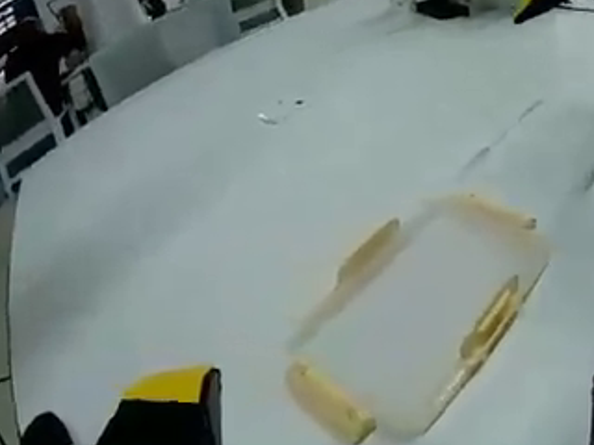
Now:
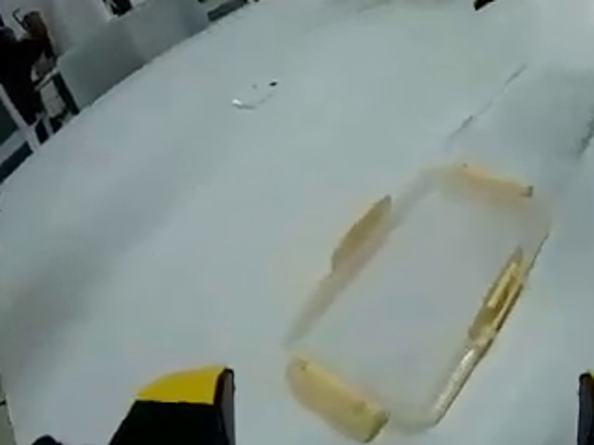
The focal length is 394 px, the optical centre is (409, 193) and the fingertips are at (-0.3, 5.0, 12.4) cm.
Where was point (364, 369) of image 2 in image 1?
[362, 379]
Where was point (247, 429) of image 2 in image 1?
[241, 429]
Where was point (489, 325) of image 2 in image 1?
[480, 347]
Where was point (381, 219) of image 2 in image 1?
[389, 240]
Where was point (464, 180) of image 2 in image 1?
[471, 209]
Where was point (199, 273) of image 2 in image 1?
[211, 278]
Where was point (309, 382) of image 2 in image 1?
[307, 387]
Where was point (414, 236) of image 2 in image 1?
[420, 258]
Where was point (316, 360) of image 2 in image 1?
[315, 367]
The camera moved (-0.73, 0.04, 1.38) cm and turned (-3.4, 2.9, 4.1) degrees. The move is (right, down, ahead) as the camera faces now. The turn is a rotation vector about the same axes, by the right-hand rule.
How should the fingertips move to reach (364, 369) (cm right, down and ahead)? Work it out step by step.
Same point in image 1: (362, 379)
Lens distortion: too large to triangulate
Depth by eye ≈ 20.5 cm
Right of the camera ≈ -2.5 cm
Down from the camera ≈ 9.9 cm
From the fingertips = (right, down, depth) - fingertips = (-2.5, 9.9, 20.5) - (-0.3, 5.0, 12.4) = (-2.2, 4.9, 8.1) cm
Between the fingers? no
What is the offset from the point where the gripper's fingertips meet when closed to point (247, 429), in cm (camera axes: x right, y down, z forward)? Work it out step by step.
Same point in image 1: (241, 429)
Lens distortion: too large to triangulate
Depth by eye ≈ 18.3 cm
Right of the camera ≈ -9.3 cm
Down from the camera ≈ 13.6 cm
From the fingertips = (right, down, depth) - fingertips = (-9.3, 13.6, 18.3) - (-0.3, 5.0, 12.4) = (-9.0, 8.6, 5.9) cm
Between the fingers? no
